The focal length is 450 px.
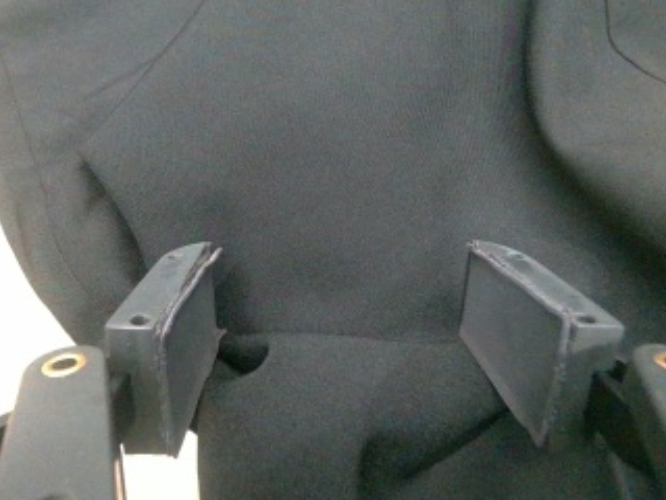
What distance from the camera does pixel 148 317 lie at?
2.74 inches

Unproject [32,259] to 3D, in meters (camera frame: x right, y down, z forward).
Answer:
(-0.078, 0.002, 0.110)

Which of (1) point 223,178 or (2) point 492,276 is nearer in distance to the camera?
(2) point 492,276

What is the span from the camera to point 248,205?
126 millimetres

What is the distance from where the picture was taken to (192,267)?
0.09 m

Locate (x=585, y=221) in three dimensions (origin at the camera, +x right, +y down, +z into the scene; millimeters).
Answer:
(69, -8, 130)

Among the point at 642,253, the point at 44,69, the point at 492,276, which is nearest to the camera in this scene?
the point at 492,276

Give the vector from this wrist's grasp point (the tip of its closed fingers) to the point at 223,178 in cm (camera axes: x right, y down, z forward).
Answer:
(-3.1, -2.8, 1.4)

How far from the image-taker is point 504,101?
15.4cm

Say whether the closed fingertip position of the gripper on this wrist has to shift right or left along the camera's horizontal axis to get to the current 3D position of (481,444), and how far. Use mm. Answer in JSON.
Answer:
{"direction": "right", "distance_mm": 31}

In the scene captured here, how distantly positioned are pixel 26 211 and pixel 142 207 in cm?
3.4

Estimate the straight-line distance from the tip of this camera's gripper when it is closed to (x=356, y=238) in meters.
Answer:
0.02

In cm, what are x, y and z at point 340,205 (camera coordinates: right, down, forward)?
(0.2, -1.3, 12.9)

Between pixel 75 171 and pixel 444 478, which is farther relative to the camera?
pixel 75 171

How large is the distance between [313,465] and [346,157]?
0.282 ft

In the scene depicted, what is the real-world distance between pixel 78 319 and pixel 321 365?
0.06 m

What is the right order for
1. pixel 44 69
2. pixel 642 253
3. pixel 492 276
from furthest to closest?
pixel 44 69
pixel 642 253
pixel 492 276

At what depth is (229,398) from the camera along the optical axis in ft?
0.30

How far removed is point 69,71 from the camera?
153 millimetres

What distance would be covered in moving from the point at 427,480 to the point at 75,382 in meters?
0.07

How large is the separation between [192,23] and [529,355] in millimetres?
156

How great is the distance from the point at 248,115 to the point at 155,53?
1.96 inches

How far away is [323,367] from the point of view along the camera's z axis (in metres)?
0.10

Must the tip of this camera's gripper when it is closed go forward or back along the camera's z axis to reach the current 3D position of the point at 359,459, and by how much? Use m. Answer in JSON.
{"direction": "back", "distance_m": 0.024}

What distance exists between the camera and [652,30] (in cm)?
16.3

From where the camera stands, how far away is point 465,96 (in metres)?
0.15
